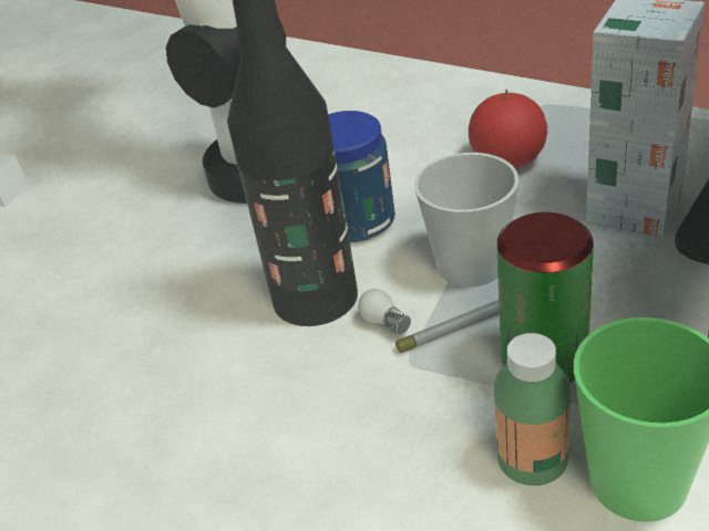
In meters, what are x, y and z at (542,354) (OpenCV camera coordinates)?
(0.117, 0.056, 0.570)

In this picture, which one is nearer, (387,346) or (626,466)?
(626,466)

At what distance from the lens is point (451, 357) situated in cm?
72.5

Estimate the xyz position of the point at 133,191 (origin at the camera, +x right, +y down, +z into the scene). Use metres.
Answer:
(-0.236, -0.079, 0.974)

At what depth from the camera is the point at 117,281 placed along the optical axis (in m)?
0.857

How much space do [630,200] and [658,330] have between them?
24.4 centimetres

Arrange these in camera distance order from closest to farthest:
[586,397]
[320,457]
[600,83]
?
[586,397], [320,457], [600,83]

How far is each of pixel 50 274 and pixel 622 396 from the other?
548mm

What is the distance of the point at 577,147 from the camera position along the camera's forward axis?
929 mm

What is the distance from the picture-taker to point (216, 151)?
94.9cm

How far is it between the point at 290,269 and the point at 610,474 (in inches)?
11.73

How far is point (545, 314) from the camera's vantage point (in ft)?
2.084

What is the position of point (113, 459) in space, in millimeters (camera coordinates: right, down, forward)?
(-182, 147, 689)

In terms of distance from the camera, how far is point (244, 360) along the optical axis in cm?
75.4

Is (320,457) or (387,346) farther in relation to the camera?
(387,346)

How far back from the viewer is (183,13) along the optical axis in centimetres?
83.5

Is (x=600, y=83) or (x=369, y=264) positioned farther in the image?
(x=369, y=264)

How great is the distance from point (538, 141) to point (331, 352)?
11.94 inches

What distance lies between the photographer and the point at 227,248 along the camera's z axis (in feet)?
2.872

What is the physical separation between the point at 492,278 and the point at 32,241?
468 millimetres

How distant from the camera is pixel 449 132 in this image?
0.985 m

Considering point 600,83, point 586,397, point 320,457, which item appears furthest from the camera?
point 600,83

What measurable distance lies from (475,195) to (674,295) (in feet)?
0.608
